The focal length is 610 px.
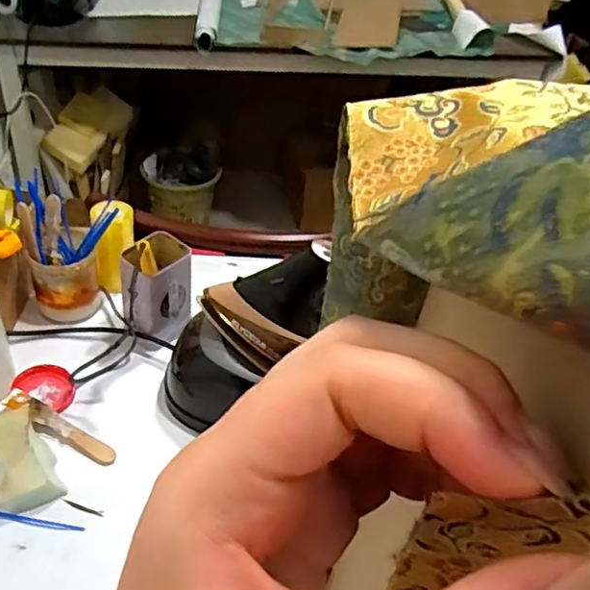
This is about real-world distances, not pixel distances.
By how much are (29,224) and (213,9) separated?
1127 mm

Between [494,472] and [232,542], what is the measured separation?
0.053m

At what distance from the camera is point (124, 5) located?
1.734 metres

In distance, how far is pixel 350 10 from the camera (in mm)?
1732

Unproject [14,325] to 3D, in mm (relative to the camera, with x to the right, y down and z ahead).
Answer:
(-348, 40, 715)

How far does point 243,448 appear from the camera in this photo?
12.5 cm

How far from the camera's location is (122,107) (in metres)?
1.798

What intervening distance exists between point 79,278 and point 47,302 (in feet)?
0.172

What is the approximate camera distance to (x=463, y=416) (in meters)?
0.120

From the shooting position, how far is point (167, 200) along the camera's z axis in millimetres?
2039

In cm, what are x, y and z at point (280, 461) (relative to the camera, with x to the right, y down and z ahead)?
(-0.4, 3.5, 12.5)

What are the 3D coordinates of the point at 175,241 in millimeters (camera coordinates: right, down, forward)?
(-145, -58, 721)

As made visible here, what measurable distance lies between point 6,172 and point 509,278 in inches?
70.19

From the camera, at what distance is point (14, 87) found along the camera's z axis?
1509mm

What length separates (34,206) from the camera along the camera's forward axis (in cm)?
71.3

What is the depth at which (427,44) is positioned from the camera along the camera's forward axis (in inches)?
64.73
